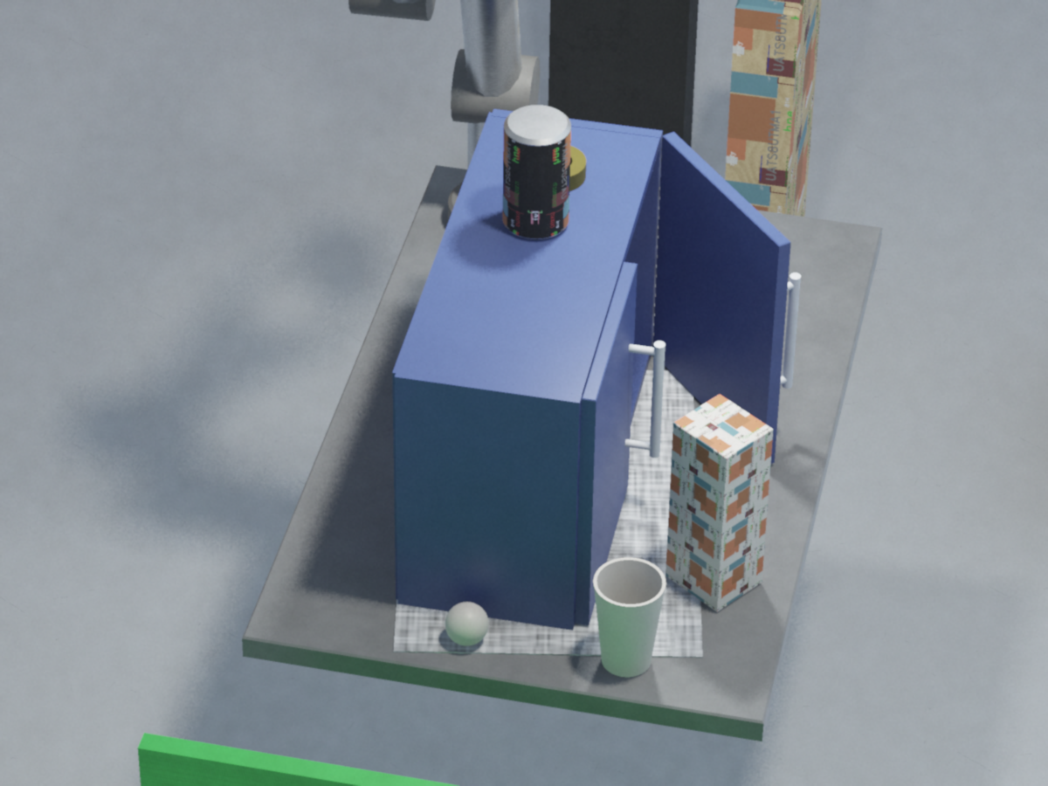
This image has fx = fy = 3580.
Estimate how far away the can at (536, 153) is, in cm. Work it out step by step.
Real span ≈ 13.4 cm
Endpoints: (536, 239), (537, 105)
Span in the image = √((537 - 536)² + (239 - 105)²) = 134 px
Depth = focal length × real span / span in the image = 3580 × 13.4 / 134 = 358.0 cm
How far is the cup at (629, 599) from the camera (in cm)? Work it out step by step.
Real span ≈ 11.6 cm
Endpoints: (629, 558), (629, 676)
Span in the image = 676 - 558 = 118 px
Depth = focal length × real span / span in the image = 3580 × 11.6 / 118 = 351.9 cm
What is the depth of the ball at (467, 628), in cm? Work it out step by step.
Real span ≈ 4.3 cm
Endpoints: (467, 602), (467, 645)
Span in the image = 645 - 602 = 43 px
Depth = focal length × real span / span in the image = 3580 × 4.3 / 43 = 358.0 cm
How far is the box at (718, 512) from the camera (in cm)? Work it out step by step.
Real span ≈ 21.9 cm
Endpoints: (713, 609), (724, 397)
Span in the image = √((724 - 713)² + (609 - 397)²) = 212 px
Depth = focal length × real span / span in the image = 3580 × 21.9 / 212 = 369.8 cm
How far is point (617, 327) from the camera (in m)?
3.436
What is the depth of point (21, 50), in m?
5.755
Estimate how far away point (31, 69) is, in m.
5.714
